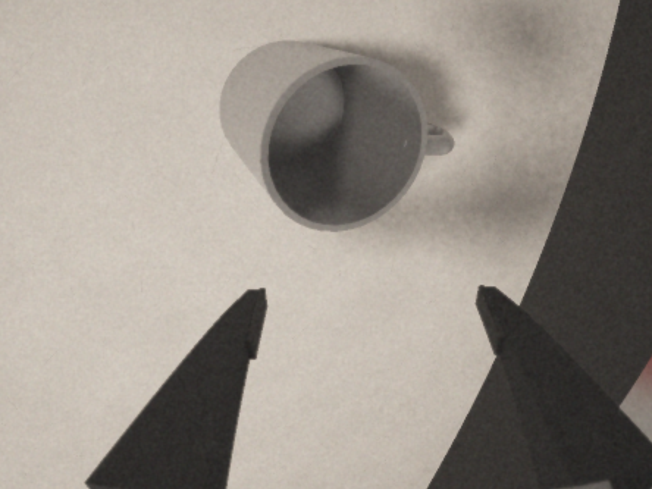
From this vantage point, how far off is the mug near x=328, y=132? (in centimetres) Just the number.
25.0

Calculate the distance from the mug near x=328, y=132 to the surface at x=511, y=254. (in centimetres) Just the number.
21.7

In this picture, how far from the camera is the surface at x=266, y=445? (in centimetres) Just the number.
36.7

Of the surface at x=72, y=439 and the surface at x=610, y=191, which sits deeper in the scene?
surface at x=610, y=191

